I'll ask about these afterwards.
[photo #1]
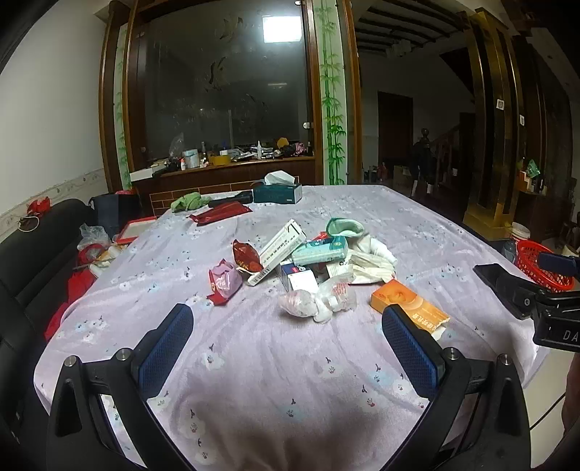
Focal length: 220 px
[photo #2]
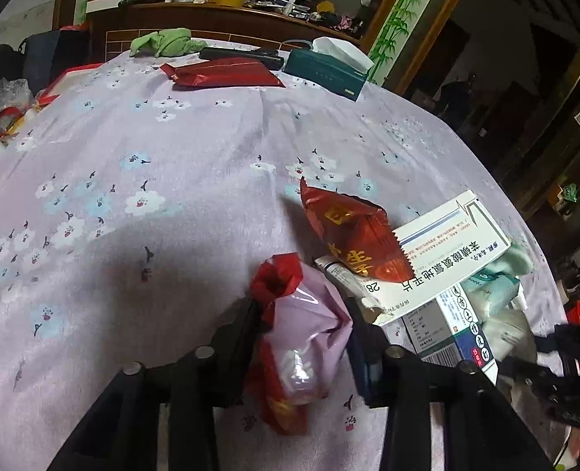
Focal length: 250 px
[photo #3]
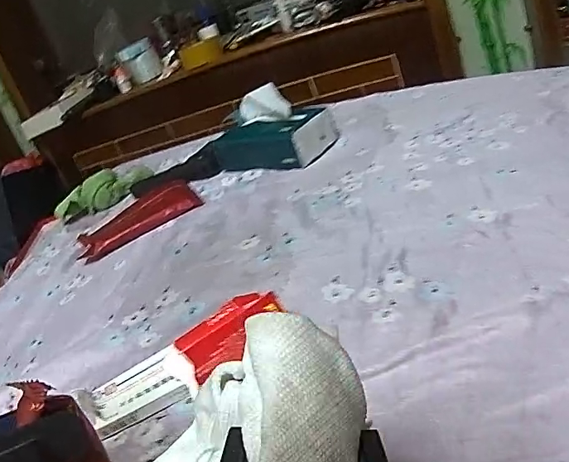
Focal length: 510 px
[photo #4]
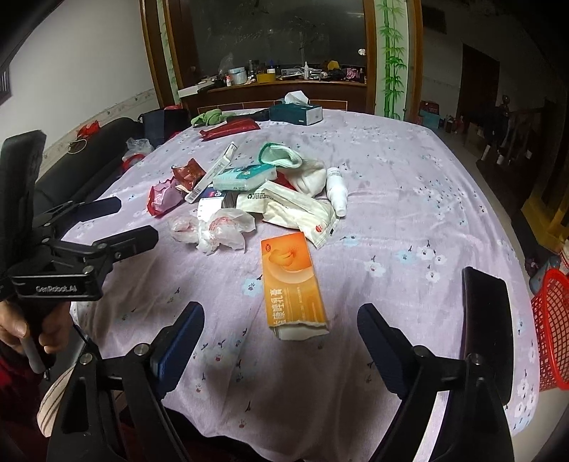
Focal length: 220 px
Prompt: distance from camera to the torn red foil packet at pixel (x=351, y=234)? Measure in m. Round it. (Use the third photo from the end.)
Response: 0.12

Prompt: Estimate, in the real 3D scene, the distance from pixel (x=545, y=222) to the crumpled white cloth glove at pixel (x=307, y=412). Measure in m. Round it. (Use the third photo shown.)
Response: 0.34

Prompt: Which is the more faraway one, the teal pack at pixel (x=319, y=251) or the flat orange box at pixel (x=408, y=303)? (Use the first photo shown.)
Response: teal pack

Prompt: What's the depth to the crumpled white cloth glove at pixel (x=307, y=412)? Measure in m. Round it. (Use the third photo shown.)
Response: 0.11

